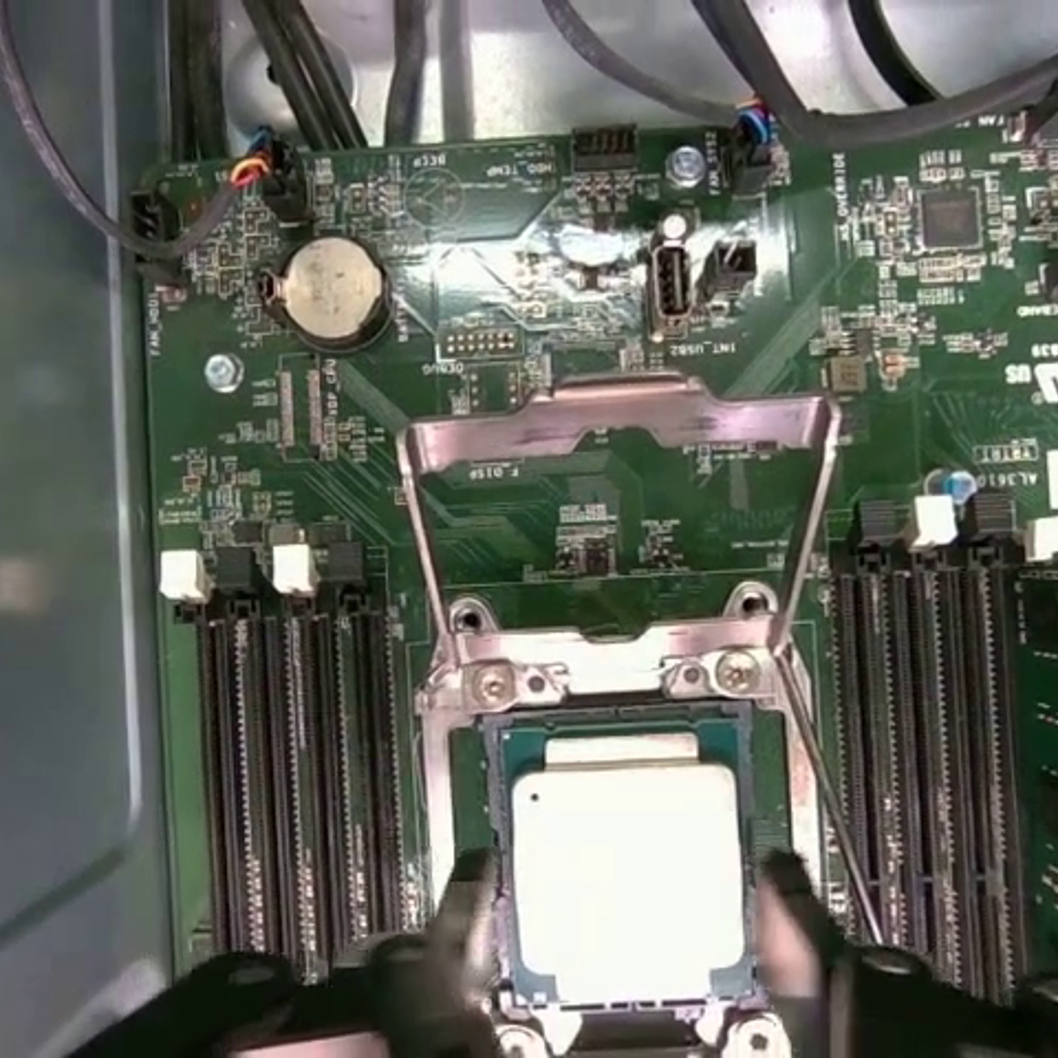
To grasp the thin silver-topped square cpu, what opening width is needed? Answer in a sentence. For the thin silver-topped square cpu, the width is 4.2 cm.
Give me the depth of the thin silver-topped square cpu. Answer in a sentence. From where the picture was taken, the thin silver-topped square cpu is about 16.2 cm away.
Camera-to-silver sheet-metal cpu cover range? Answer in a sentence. The range from the camera to the silver sheet-metal cpu cover is 11.4 cm.
